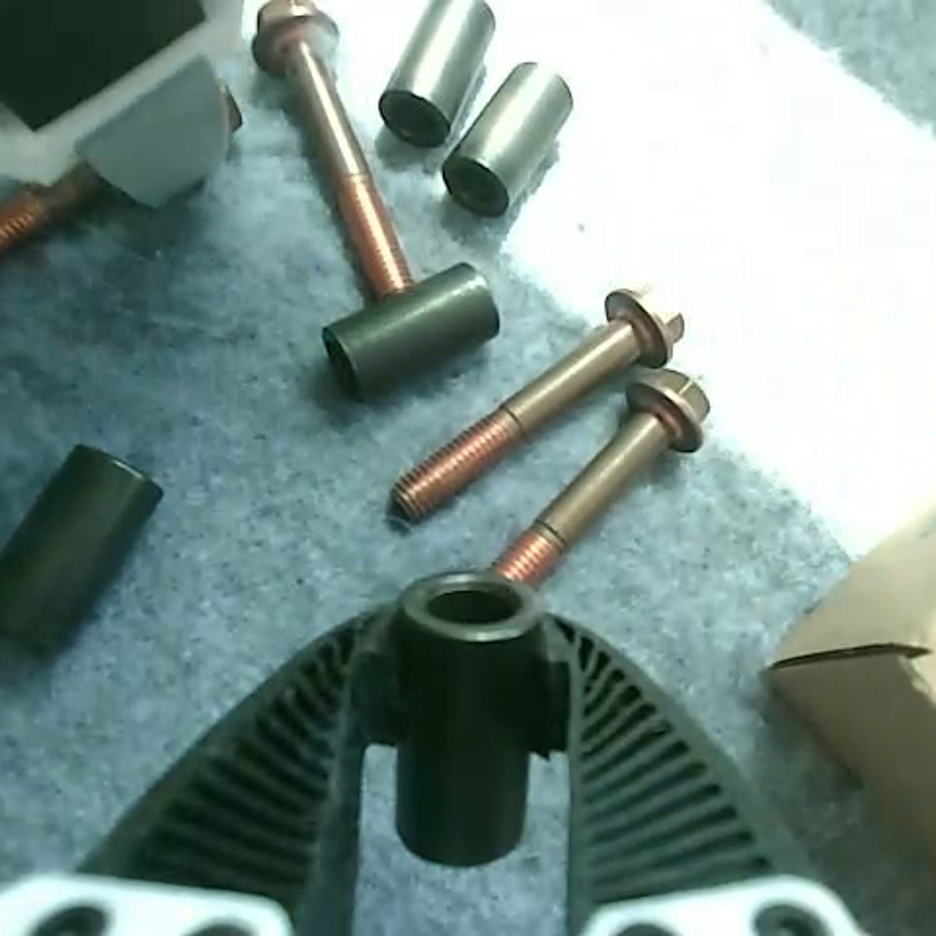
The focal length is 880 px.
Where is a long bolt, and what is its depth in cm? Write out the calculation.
Position in the image: (640, 332)
Edge pixels: (419, 519), (662, 309)
Apparent size = √((662 - 419)² + (519 - 309)²) = 321 px
Physical size ≈ 6.9 cm
Distance from the camera = focal length · physical size / apparent size = 880 · 6.9 / 321 = 18.9 cm
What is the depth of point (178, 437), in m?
0.18
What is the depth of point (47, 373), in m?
0.18
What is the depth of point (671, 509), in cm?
19.4
